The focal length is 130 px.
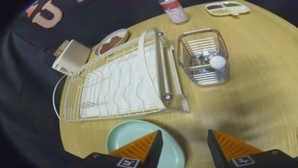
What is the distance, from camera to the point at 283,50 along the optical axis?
17.4cm

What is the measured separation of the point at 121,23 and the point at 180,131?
71.5cm

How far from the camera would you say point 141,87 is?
1.155ft

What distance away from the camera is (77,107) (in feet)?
1.692

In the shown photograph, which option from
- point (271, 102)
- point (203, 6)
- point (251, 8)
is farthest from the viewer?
point (203, 6)

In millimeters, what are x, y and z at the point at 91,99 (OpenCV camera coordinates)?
(-226, 63, 480)

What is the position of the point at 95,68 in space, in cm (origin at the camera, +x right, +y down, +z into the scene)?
(-25.9, -8.3, 58.7)

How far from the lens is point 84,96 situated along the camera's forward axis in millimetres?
521

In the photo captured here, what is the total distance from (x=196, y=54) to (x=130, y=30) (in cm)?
42.9

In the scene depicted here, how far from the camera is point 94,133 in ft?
1.264

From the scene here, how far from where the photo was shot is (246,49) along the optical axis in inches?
9.28

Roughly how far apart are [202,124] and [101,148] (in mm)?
309

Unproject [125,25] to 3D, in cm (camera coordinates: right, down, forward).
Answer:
(-15.6, -38.6, 69.6)

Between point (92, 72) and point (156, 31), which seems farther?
point (92, 72)

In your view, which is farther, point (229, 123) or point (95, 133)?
point (95, 133)

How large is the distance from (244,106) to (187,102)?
0.115m

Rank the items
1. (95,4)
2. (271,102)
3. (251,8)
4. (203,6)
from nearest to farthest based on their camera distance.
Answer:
1. (271,102)
2. (251,8)
3. (203,6)
4. (95,4)

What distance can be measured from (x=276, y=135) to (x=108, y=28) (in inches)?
35.55

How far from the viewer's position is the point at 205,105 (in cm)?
23.5

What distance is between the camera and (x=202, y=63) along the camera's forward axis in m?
0.273

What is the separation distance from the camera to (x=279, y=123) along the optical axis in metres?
0.134

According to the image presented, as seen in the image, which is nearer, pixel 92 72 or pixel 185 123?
pixel 185 123

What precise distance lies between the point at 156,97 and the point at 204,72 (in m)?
0.120
